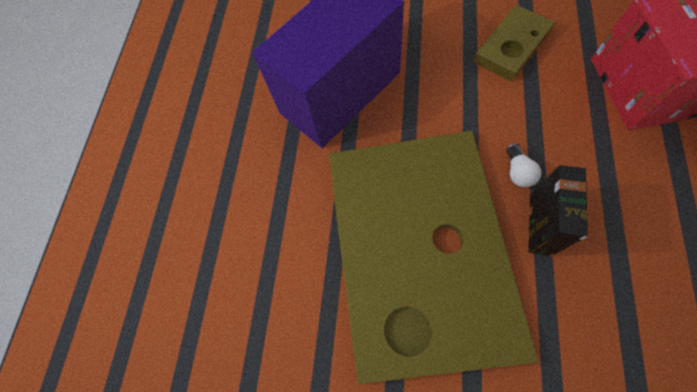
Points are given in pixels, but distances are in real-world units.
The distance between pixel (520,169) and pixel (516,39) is 141 millimeters.
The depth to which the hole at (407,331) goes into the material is 6 millimeters.
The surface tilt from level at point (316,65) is 0 degrees.
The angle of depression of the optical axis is 69 degrees.
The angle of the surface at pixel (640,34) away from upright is 0 degrees.
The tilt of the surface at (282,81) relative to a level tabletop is 89 degrees.
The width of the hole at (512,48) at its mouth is 21 millimeters.
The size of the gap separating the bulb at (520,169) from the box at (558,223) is 5 millimeters.
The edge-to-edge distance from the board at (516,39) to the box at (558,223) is 117 millimeters.
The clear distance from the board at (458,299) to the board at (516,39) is 72 millimeters.
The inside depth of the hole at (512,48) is 10 millimeters.
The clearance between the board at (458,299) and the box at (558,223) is 19 millimeters.
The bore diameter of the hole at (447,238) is 25 millimeters.
